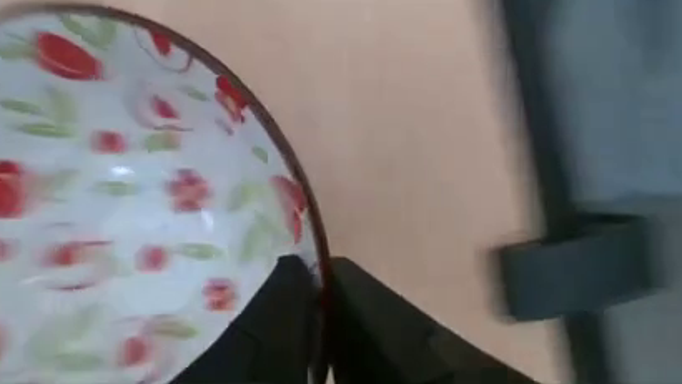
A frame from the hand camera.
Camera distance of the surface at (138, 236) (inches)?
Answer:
5.4 in
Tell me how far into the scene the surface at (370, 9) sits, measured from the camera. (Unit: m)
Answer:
0.180 m
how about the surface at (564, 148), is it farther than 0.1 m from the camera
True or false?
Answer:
True
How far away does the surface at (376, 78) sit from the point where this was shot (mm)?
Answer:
182 mm
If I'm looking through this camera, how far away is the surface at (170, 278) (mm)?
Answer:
138 mm
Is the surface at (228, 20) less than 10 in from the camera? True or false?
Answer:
True
